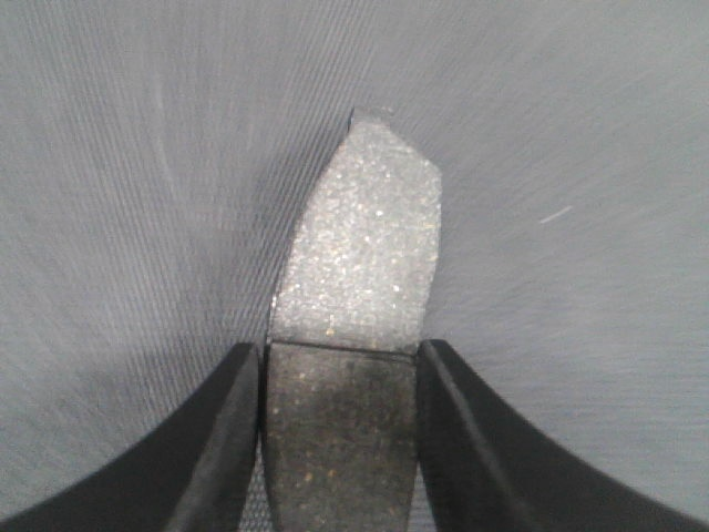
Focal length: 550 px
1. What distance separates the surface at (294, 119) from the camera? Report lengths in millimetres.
Roughly 150 mm from the viewpoint.
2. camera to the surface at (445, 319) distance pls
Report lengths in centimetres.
I'd estimate 16.1 cm.
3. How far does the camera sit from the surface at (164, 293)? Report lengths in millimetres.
146 mm, roughly.
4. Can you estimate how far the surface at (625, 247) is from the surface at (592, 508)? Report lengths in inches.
Best guess: 5.0 in.
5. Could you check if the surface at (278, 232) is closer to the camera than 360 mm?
Yes
